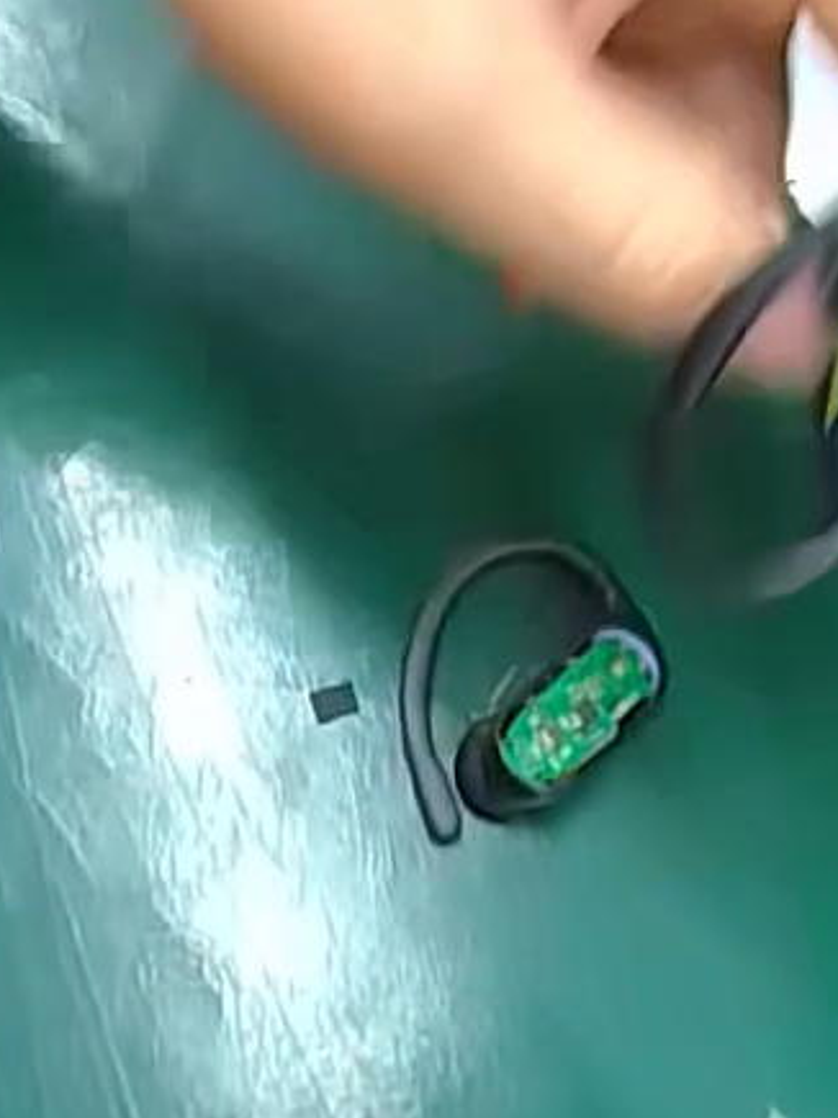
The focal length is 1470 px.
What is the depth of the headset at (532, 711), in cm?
22.9
